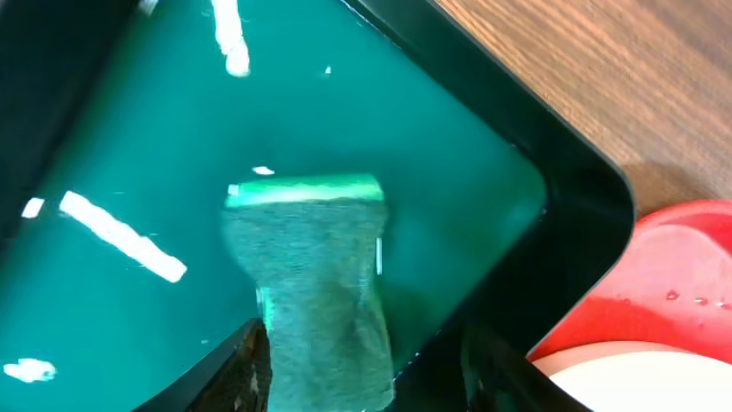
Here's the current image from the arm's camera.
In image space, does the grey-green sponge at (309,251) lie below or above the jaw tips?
Above
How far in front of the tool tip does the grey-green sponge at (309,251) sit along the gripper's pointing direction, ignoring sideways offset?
1.6 in
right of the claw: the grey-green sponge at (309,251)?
No
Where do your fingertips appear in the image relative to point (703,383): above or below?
Above
